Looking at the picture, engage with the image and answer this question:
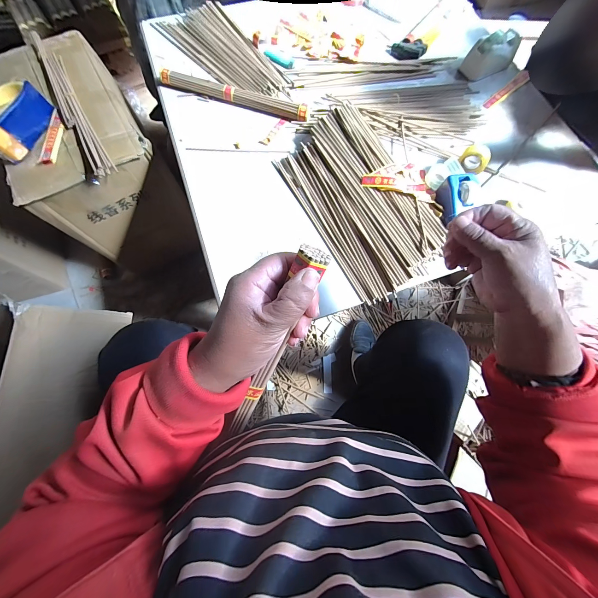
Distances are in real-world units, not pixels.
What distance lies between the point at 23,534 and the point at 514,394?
405 mm

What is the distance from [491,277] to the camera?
25.1 centimetres

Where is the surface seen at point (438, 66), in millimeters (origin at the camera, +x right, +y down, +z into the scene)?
(313, -522, 596)

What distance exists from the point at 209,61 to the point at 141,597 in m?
0.815

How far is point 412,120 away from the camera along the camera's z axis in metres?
0.534

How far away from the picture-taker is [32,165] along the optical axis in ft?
1.716

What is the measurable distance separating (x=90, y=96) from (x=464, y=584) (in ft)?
3.085

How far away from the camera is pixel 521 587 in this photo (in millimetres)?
143

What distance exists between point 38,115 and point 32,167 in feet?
0.357

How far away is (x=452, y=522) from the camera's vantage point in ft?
0.600

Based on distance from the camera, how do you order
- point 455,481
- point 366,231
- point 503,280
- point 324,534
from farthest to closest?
point 455,481 > point 366,231 > point 503,280 > point 324,534

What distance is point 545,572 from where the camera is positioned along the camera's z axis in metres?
0.144

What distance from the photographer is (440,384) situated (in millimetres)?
385

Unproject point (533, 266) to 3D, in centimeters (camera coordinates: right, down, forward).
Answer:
(20.1, -2.7, 22.7)

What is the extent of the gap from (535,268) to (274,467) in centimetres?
27.0

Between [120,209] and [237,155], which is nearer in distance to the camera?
[237,155]

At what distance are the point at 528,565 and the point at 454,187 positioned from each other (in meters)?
0.469

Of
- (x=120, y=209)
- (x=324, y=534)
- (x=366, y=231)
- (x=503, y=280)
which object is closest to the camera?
(x=324, y=534)

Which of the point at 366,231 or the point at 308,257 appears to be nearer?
the point at 308,257

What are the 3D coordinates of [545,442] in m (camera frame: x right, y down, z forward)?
(0.225, 0.131, 0.242)

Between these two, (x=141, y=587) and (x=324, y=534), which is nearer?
(x=141, y=587)

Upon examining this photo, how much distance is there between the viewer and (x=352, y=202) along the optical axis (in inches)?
18.13

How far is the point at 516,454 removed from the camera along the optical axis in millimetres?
271
